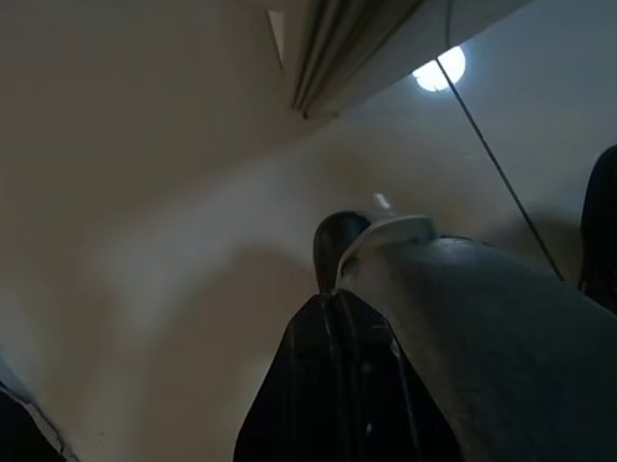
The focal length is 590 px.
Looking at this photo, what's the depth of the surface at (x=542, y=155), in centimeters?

59.7 cm

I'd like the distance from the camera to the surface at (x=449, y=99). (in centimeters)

59.0 cm

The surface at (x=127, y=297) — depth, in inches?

23.5 in

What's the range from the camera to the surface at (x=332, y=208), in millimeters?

599 mm

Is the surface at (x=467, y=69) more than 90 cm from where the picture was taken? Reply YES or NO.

NO

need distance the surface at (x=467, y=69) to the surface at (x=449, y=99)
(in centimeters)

3.3 cm

